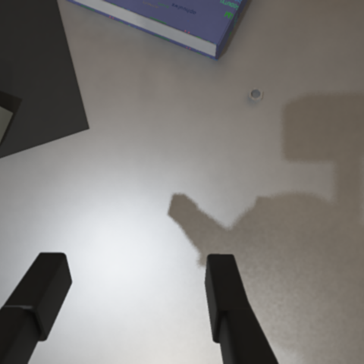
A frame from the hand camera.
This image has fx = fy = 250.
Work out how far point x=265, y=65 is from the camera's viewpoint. 19.4 centimeters
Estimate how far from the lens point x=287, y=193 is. 18.3 centimeters
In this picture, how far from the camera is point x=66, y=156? 19.8 centimeters
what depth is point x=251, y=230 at 18.2 centimeters
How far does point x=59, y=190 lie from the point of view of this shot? 19.6 centimeters
